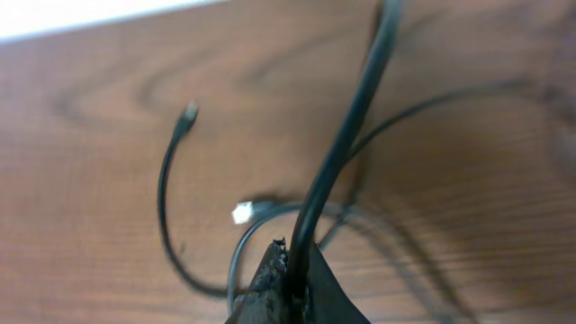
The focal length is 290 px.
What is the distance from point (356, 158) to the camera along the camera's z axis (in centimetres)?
24.0

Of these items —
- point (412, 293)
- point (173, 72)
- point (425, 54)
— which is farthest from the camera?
point (173, 72)

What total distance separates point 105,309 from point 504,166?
1.106 ft

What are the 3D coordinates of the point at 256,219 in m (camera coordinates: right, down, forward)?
(-0.024, 0.048, 0.240)

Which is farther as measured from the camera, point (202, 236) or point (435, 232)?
point (202, 236)

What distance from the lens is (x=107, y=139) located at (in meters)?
0.28

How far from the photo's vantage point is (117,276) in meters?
0.24

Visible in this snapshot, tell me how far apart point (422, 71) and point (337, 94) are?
7.5 centimetres

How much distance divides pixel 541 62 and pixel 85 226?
16.47 inches

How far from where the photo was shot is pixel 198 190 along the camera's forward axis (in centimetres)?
25.4

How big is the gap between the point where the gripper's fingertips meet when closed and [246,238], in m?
0.15

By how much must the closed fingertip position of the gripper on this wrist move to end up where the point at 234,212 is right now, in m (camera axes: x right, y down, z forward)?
(-0.042, 0.009, 0.149)

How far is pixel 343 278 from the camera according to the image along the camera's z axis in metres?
0.22

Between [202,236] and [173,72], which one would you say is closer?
[202,236]

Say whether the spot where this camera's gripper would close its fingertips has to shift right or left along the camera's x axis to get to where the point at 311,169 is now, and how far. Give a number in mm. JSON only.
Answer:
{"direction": "right", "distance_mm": 22}

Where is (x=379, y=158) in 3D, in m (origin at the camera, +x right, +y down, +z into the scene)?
(0.076, -0.002, 0.237)

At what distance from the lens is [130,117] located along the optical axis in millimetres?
287

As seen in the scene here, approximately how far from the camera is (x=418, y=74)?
0.25 metres

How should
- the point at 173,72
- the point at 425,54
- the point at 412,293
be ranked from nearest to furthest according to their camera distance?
the point at 412,293 → the point at 425,54 → the point at 173,72

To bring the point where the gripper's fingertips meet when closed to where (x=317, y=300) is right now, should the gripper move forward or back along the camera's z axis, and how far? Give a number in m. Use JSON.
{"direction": "back", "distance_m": 0.033}

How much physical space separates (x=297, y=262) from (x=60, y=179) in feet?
0.98

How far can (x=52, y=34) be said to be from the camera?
1.088 ft

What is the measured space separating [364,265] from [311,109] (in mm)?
135

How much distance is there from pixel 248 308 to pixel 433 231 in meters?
0.20

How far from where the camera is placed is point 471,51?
0.25 m

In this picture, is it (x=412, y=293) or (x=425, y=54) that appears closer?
(x=412, y=293)

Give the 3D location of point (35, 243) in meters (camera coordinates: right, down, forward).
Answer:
(-0.229, 0.076, 0.265)
